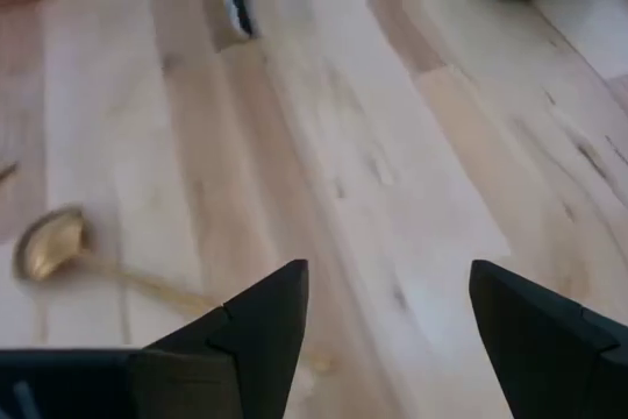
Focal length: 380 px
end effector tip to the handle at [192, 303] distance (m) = 0.151
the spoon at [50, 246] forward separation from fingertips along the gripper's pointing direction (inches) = 3.9
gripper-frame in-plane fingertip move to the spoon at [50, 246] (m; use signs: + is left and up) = (0.190, -0.041)
